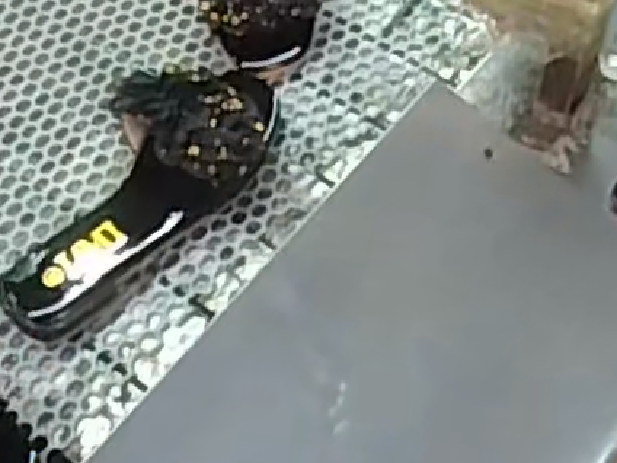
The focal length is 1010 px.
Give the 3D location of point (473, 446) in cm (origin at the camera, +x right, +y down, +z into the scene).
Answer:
(10.0, 13.0, 61.0)

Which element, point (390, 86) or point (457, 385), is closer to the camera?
point (457, 385)

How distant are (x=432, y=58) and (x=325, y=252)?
223 mm

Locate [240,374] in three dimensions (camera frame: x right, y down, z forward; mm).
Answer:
(-41, 87, 623)

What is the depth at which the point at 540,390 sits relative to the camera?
629 mm

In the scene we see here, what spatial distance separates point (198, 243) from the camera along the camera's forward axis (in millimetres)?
725

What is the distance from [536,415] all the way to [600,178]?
0.596 ft

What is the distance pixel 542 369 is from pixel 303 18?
1.121ft

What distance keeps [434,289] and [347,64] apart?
0.742 ft

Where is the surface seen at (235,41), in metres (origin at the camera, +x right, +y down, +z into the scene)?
(-0.056, -0.146, 0.786)

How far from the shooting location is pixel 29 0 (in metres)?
0.860

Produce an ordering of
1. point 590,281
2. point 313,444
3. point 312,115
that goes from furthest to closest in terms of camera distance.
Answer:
point 312,115 > point 590,281 > point 313,444

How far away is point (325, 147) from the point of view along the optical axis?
76.2 cm

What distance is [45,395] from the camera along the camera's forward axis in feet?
2.230

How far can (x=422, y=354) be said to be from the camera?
0.641 m

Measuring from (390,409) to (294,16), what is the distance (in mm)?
332

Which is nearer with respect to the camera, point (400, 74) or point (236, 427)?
point (236, 427)

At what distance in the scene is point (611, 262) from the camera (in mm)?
675

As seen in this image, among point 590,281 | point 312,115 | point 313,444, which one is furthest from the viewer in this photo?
point 312,115

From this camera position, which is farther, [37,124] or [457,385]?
[37,124]

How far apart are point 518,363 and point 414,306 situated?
76mm

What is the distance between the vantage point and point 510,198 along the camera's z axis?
2.258 feet

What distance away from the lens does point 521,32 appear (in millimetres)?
669
